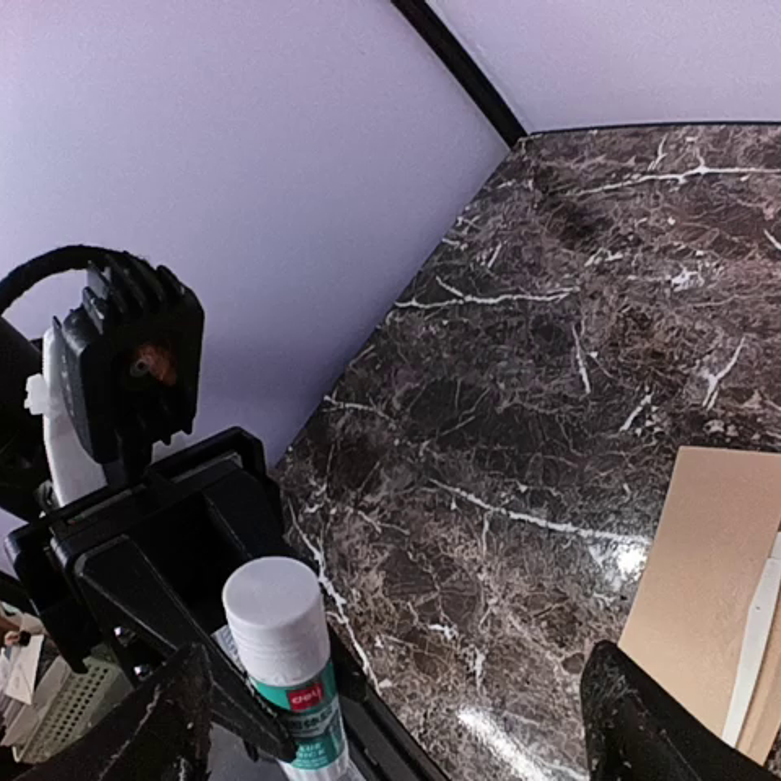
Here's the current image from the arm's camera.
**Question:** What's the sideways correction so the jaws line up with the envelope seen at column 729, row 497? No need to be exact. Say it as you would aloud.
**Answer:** right twenty-three centimetres

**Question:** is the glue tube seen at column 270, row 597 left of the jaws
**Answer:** yes

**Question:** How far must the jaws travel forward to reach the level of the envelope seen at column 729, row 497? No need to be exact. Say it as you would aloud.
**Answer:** twenty-one centimetres

